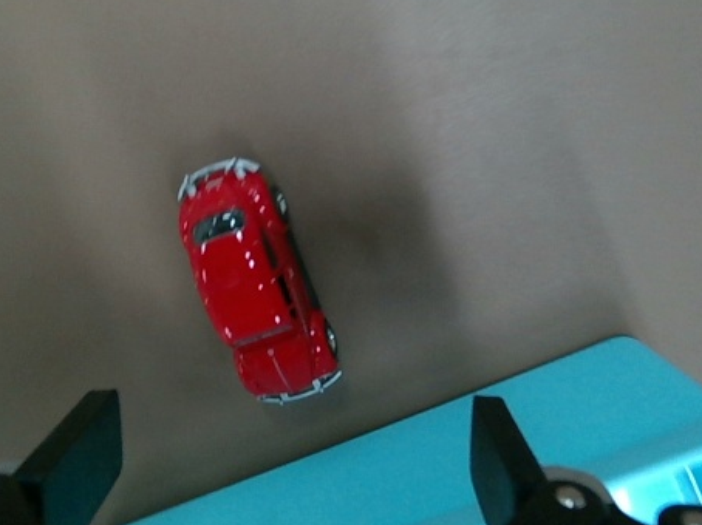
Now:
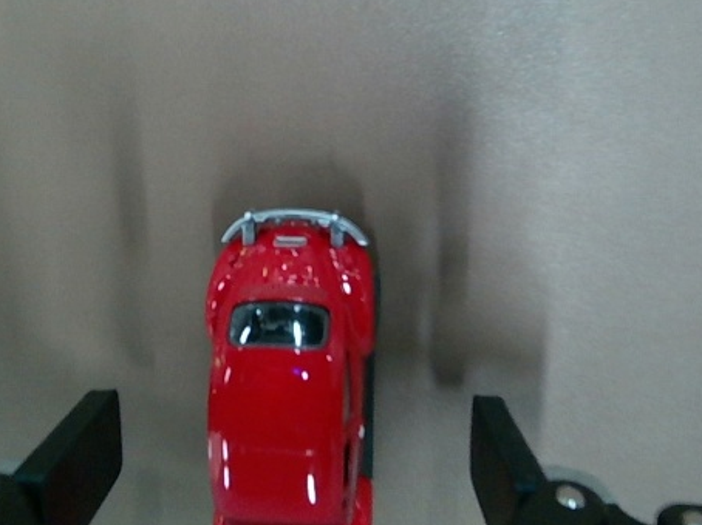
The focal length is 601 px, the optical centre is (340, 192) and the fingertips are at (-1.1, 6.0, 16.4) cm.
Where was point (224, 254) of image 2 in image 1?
[182, 206]
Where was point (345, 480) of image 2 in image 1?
[288, 300]
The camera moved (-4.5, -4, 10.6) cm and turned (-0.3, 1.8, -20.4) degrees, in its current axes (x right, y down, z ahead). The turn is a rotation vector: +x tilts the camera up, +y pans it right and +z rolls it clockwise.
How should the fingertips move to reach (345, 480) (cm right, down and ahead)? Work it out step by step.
Match in image 1: (288, 300)
Lens distortion: small
Without the rotation = (288, 300) rotated by (0.3, -1.8, 20.4) degrees = (235, 269)
Shift in y = 269 - 480 = -211 px
Pixels from centre = 269 - 192 = 77 px
Depth = (focal length × move down - pixels from centre × move ahead) / shift = (601 × (-4) - 77 × 10.6) / (-211) = (-2404 - 816.2) / (-211) = -3220.2 / (-211) = 15.3 cm
Right of the camera = (x - centre x) × depth / focal length = (345 - 340) × 15.3 / 601 = 0.1 cm
Down from the camera = (y - centre y) × depth / focal length = (480 - 192) × 15.3 / 601 = 7.3 cm
From the fingertips = (right, down, depth) - fingertips = (0.1, 7.3, 15.3) - (-1.1, 6.0, 16.4) = (1.2, 1.3, -1.1) cm
Between the fingers? maybe
